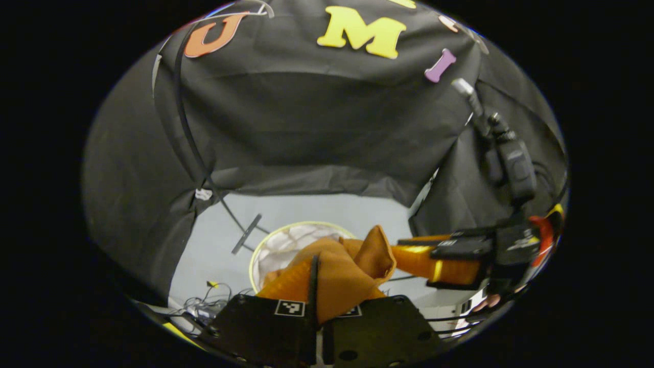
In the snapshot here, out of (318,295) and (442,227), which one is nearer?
(318,295)

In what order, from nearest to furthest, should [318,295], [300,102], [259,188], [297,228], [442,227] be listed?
[318,295] < [297,228] < [300,102] < [442,227] < [259,188]

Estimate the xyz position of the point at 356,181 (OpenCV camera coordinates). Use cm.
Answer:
(22.5, -4.8, 121.7)

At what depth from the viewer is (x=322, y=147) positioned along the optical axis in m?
0.927

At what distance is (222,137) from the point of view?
0.724 m

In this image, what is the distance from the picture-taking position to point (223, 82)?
18.25 inches

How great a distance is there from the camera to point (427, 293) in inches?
28.84

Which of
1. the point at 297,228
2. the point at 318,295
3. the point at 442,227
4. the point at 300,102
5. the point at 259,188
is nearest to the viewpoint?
the point at 318,295

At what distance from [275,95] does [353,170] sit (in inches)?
30.82

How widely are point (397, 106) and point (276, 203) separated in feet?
3.396

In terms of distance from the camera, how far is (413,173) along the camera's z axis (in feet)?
3.531

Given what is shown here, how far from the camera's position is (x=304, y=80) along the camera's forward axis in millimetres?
559

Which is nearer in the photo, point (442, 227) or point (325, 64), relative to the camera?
point (325, 64)

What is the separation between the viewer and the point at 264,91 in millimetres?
570

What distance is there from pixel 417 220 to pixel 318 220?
0.756m

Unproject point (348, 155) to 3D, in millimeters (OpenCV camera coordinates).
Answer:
(137, -224, 1009)

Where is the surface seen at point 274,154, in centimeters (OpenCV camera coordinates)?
(-30.5, -21.5, 91.0)

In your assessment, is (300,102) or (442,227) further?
(442,227)

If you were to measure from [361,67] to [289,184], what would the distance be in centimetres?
93.6

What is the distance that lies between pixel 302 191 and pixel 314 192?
0.094 meters

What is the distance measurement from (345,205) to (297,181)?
0.405 metres

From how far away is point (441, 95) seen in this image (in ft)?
1.822

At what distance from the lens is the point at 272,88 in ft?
1.861
